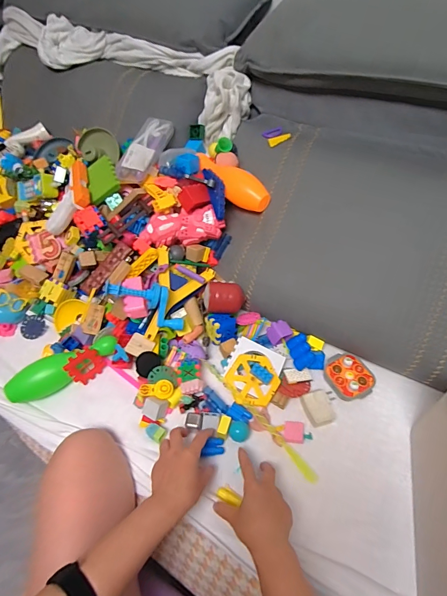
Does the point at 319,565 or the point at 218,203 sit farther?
the point at 218,203

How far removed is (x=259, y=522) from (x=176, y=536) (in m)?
0.16

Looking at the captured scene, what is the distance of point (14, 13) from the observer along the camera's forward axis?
2.914 feet

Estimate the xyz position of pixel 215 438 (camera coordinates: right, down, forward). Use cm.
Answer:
(-1.4, 23.8, 57.0)

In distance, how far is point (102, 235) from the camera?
0.68 meters

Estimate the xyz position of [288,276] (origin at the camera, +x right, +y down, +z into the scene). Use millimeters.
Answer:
(129, -43, 671)

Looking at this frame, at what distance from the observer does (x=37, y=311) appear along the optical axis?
28.12 inches

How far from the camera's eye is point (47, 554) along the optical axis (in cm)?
43.0

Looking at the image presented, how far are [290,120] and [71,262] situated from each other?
1.832 ft

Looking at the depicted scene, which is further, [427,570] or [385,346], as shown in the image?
[385,346]

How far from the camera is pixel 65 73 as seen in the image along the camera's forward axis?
0.84 meters

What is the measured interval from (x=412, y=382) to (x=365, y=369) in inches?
3.88

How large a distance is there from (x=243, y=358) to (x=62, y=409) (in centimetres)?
35.2

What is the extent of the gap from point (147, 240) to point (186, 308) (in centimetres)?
16.3

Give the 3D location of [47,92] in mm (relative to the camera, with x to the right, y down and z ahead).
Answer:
(-449, -524, 859)

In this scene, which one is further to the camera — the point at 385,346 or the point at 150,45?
the point at 150,45

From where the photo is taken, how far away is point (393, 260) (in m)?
0.61

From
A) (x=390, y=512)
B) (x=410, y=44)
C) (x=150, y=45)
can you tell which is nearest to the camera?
(x=390, y=512)

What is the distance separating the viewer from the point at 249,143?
75.0 centimetres

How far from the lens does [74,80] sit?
0.83 m

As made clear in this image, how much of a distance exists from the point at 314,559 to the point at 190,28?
987 millimetres

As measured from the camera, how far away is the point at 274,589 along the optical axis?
1.172 ft

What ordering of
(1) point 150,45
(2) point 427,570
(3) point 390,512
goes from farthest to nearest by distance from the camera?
(1) point 150,45 > (3) point 390,512 > (2) point 427,570
